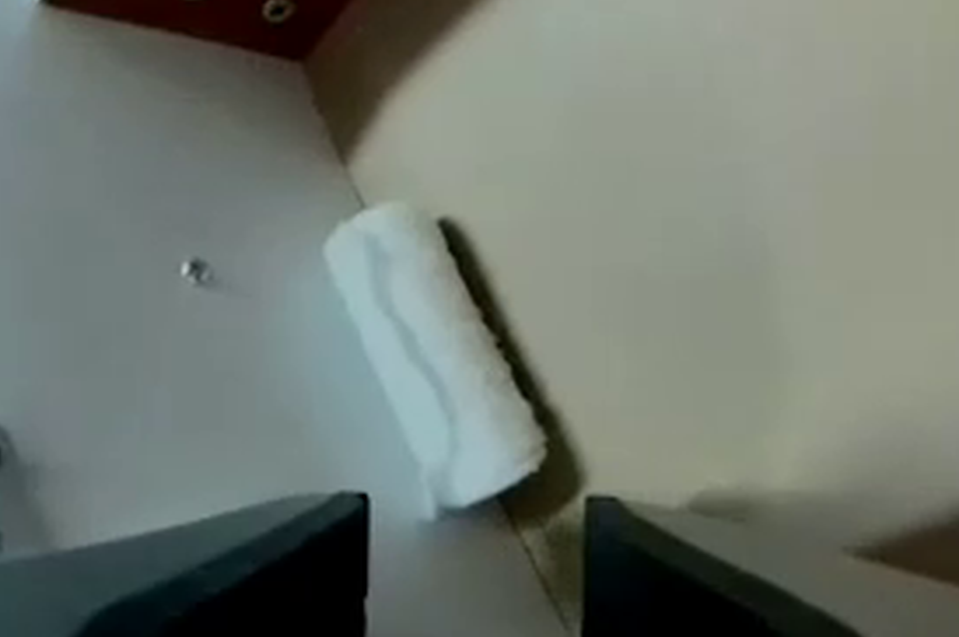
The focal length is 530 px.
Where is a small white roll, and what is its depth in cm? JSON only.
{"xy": [435, 358], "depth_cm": 13.5}
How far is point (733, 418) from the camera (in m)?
0.116
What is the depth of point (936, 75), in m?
0.089
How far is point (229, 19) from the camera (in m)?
0.164
